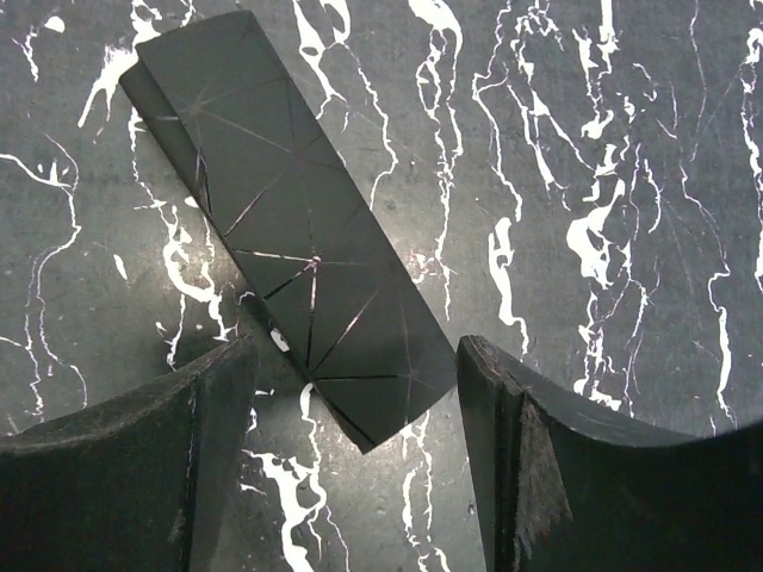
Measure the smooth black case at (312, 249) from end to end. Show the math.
Actual size ≈ 15.8 cm
Endpoints: (175, 31), (417, 416)
Apparent size = sqrt((417 - 175)^2 + (416 - 31)^2) = 455 px
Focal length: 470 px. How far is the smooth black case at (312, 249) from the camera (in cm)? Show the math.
Distance from the camera = focal length * actual size / apparent size = 470 * 15.8 / 455 = 16.3 cm
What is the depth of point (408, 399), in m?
0.17
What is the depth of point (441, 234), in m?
0.22
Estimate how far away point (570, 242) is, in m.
0.24
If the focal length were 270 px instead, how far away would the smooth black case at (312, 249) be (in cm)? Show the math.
Distance from the camera = focal length * actual size / apparent size = 270 * 15.8 / 455 = 9.4 cm
